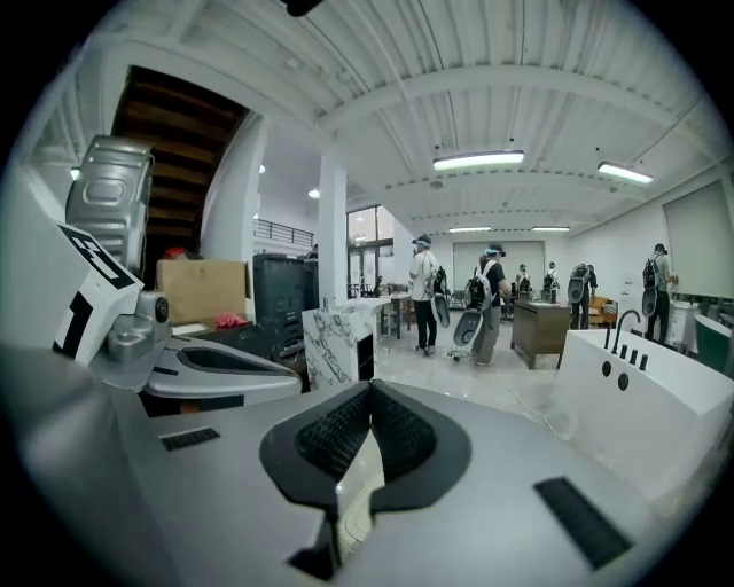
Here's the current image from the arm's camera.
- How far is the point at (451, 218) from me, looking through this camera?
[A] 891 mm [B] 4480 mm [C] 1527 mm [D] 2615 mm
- B
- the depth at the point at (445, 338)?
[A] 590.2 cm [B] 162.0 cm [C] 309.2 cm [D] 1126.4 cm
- C
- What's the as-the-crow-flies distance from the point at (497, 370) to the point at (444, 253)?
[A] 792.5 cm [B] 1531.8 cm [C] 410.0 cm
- C
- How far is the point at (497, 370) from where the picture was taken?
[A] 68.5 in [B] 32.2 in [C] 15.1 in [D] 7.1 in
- A
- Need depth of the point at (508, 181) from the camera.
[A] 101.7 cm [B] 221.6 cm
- B
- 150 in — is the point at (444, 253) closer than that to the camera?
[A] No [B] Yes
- A
